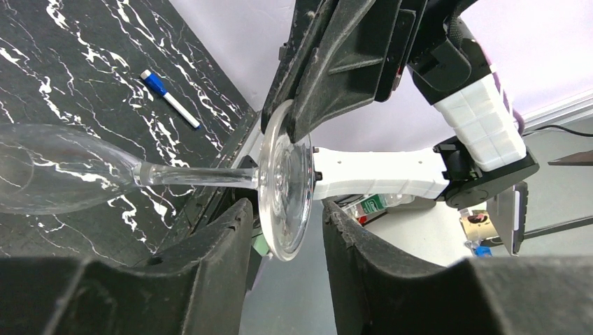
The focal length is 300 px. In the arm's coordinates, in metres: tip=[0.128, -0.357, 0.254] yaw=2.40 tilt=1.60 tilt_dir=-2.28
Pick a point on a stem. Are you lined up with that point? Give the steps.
Stem: pixel (227, 181)
Where the gripper would land if lowered straight down: (286, 206)
Gap right in the picture ≈ -0.024 m
Gap up in the picture ≈ 0.008 m
Picture right, in the arm's axes = (cos(yaw), sin(yaw)) = (cos(2.40), sin(2.40)) = (-0.737, 0.675)
Picture up, in the arm's axes = (-sin(yaw), cos(yaw)) = (-0.675, -0.737)
Move = gap right × picture right + gap up × picture up = -0.024 × (-0.737, 0.675) + 0.008 × (-0.675, -0.737) = (0.012, -0.022) m
Goal = tip + move = (0.128, -0.357) + (0.012, -0.022) = (0.140, -0.379) m
Distance to move = √(0.012² + (-0.022)²) = 0.025 m
Lined up (within 0.02 m)? 0.025 ≥ 0.02, so no
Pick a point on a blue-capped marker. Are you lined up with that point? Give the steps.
Blue-capped marker: pixel (149, 77)
Where the gripper would land if lowered straight down: (286, 206)
Gap right in the picture ≈ -0.029 m
Gap up in the picture ≈ 0.297 m
Picture right, in the arm's axes = (cos(yaw), sin(yaw)) = (cos(2.40), sin(2.40)) = (-0.737, 0.675)
Picture up, in the arm's axes = (-sin(yaw), cos(yaw)) = (-0.675, -0.737)
Move = gap right × picture right + gap up × picture up = -0.029 × (-0.737, 0.675) + 0.297 × (-0.675, -0.737) = (-0.179, -0.238) m
Goal = tip + move = (0.128, -0.357) + (-0.179, -0.238) = (-0.051, -0.595) m
Distance to move = √((-0.179)² + (-0.238)²) = 0.298 m
Lined up (within 0.02 m)? 0.298 ≥ 0.02, so no
